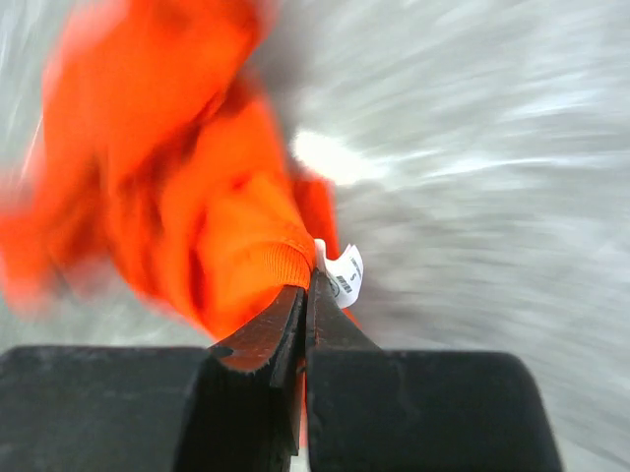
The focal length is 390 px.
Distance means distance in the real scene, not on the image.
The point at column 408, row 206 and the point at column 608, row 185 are 128 mm apart.
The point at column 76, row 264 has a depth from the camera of 279 mm.
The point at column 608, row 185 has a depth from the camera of 246 mm.
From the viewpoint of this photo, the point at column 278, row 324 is 93 mm away.
